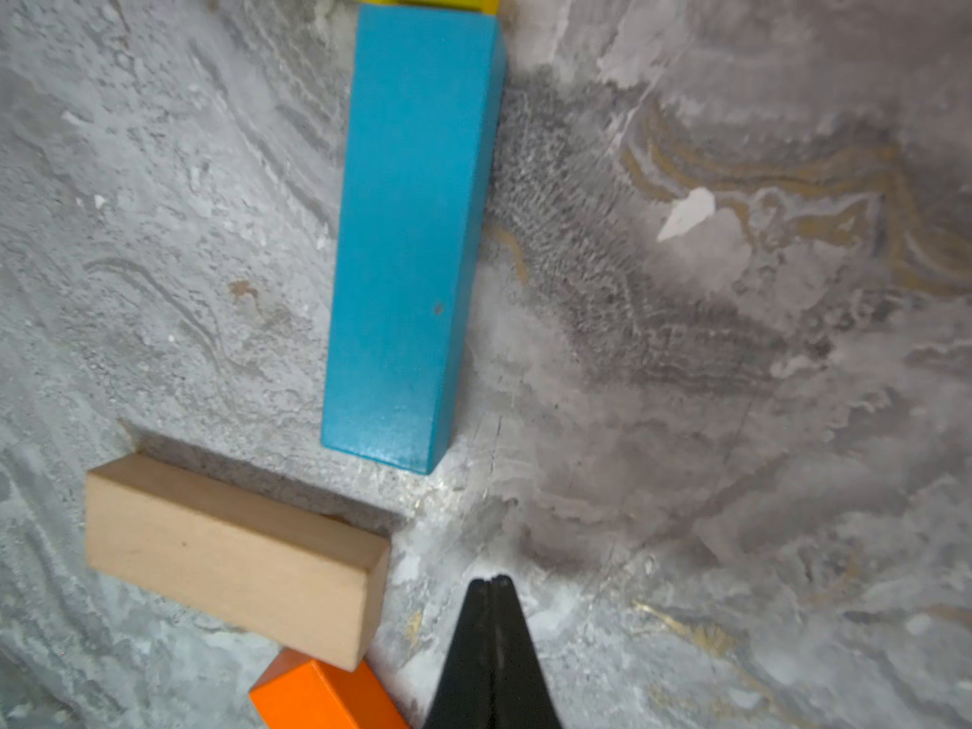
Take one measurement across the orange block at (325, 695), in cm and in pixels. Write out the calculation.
True span ≈ 3.8 cm
Opposite edges: (249, 695), (387, 695)
Span in pixels = 387 − 249 = 138 px
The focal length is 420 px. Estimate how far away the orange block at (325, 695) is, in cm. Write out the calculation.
Distance = focal length × true span ÷ span in pixels = 420 × 3.8 ÷ 138 = 11.6 cm
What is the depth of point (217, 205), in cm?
11.2
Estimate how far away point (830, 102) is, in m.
0.082
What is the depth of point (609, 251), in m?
0.095
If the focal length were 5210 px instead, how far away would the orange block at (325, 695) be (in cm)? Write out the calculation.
Distance = focal length × true span ÷ span in pixels = 5210 × 3.8 ÷ 138 = 143.5 cm
